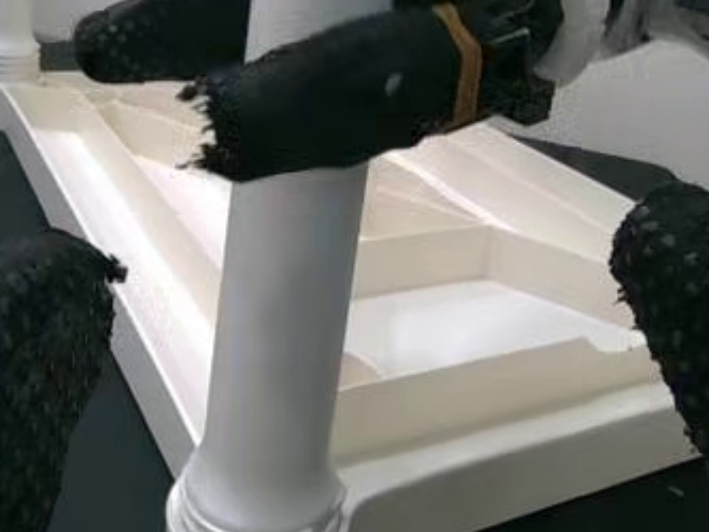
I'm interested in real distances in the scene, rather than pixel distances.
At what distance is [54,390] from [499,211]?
442mm

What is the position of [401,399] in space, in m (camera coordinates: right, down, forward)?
(0.014, 0.040, 0.272)

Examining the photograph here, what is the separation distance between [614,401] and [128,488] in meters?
0.17

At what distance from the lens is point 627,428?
0.32 metres

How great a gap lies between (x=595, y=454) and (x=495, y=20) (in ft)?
0.57

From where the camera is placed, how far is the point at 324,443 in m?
0.24

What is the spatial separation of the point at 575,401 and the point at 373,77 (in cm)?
18.0

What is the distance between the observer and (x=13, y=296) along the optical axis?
0.08m

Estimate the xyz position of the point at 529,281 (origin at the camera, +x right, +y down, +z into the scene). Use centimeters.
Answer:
(8.7, 0.7, 44.3)

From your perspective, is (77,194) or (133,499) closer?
(133,499)

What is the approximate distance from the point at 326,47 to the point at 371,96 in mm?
14

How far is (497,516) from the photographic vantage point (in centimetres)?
30.1

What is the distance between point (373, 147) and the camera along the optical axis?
7.27 inches

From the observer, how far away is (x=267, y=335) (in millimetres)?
209

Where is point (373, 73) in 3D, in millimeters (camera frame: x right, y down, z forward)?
(4, -39, 173)

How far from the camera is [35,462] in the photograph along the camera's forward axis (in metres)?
0.08

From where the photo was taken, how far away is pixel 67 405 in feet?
0.29

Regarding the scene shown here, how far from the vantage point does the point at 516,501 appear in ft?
0.99

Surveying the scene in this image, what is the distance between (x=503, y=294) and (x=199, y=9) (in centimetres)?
26.5
